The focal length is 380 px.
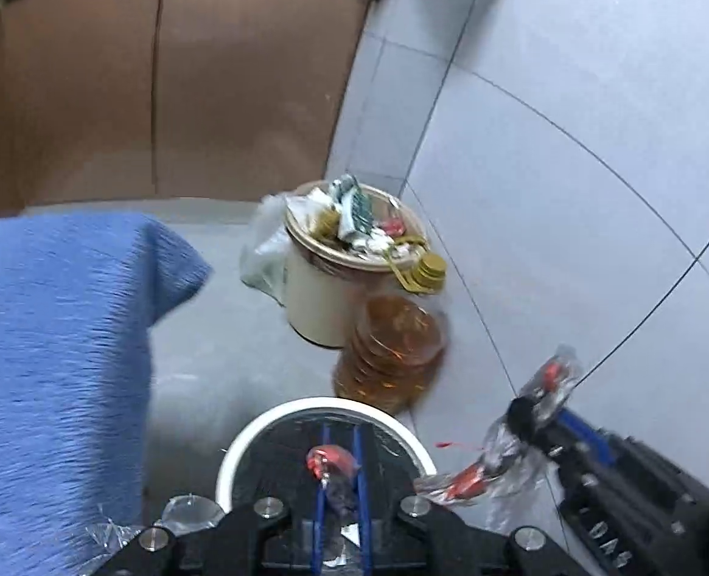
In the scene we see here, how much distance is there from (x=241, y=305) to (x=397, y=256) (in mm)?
438

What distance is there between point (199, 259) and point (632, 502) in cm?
39.5

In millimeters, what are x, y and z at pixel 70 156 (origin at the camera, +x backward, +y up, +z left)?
(-734, 379, 738)

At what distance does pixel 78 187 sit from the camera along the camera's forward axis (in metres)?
0.81

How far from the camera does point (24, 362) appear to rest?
159mm

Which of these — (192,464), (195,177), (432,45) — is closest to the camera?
(192,464)

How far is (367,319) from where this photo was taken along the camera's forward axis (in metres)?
0.59

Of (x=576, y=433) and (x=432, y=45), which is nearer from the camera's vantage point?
(x=576, y=433)

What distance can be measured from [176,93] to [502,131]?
70.6 cm

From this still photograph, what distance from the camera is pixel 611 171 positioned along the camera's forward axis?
0.33 metres

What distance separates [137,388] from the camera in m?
0.22

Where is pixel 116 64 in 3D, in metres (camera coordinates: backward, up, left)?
(-0.620, 0.542, 0.532)

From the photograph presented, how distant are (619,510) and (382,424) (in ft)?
1.16

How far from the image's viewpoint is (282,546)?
0.207ft

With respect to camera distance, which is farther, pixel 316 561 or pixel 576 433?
pixel 576 433

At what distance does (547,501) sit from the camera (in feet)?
1.20

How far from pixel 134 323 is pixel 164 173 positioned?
79.5 cm

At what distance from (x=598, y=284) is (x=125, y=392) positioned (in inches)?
17.44

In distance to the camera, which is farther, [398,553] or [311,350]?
[311,350]

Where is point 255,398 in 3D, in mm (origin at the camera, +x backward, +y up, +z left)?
(-683, -211, 193)

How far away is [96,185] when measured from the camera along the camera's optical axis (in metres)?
0.82

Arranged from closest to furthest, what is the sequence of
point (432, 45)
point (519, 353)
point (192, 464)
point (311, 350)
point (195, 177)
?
point (519, 353)
point (192, 464)
point (432, 45)
point (311, 350)
point (195, 177)

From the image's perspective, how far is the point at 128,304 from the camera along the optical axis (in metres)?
0.22
